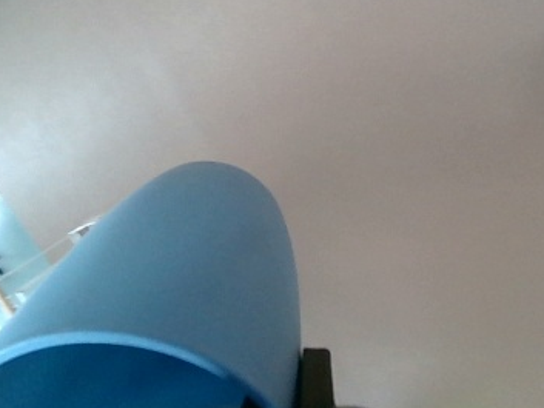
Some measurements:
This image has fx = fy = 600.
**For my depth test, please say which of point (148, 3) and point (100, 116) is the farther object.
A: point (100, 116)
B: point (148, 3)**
A

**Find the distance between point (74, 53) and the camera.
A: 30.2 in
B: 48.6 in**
A

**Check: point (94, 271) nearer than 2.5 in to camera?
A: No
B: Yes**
A

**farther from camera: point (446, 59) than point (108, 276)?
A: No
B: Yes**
B

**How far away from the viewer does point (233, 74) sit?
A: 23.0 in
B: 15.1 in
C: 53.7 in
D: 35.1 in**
A

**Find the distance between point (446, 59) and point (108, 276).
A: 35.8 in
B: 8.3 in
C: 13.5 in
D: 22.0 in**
C

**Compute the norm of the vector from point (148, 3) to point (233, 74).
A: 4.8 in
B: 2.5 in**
A

